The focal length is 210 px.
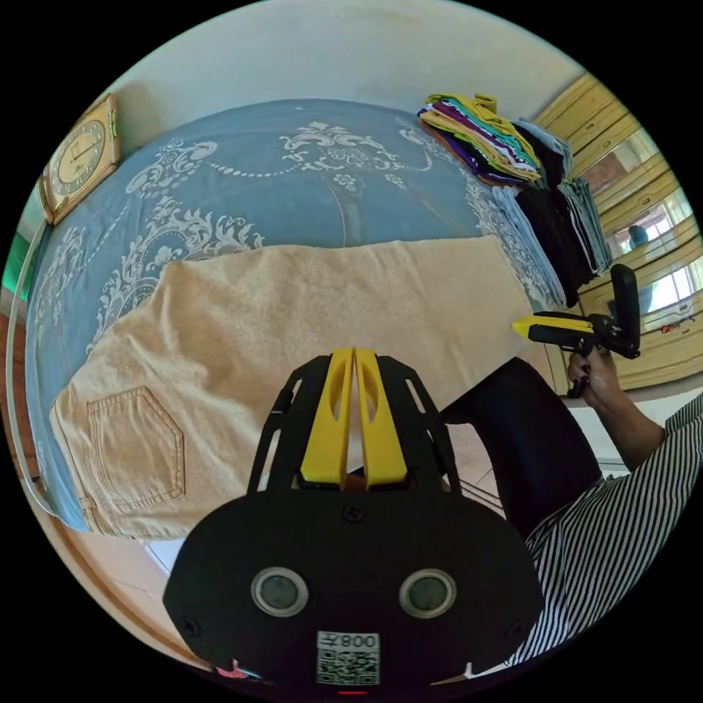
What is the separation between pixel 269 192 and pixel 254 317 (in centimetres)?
25.2

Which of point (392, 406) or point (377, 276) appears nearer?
point (392, 406)

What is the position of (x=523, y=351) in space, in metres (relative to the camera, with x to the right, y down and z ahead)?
(0.342, -0.015, 0.336)

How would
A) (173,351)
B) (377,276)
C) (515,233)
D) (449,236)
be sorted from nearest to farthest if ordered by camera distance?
(173,351), (377,276), (449,236), (515,233)

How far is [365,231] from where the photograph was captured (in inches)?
11.99

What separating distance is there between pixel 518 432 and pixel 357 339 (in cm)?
32.4

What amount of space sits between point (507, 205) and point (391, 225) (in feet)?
1.568

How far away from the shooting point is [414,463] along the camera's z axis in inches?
2.53

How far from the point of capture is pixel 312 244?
0.913 feet

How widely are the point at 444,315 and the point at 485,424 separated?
227mm

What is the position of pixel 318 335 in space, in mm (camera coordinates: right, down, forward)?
(-43, -27, 237)

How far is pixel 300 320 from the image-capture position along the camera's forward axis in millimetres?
235

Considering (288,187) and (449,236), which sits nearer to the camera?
(288,187)

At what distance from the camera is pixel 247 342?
219 millimetres

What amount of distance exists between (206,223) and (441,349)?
0.424 meters

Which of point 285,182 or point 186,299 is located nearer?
point 186,299

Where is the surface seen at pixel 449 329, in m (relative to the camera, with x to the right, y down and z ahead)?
(0.140, -0.044, 0.288)

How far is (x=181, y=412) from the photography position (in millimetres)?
187

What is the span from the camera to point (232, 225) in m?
0.249

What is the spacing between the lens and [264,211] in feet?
0.877

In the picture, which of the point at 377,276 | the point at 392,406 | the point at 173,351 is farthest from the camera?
the point at 377,276

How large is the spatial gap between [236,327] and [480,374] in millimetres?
352

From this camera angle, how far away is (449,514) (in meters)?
0.045
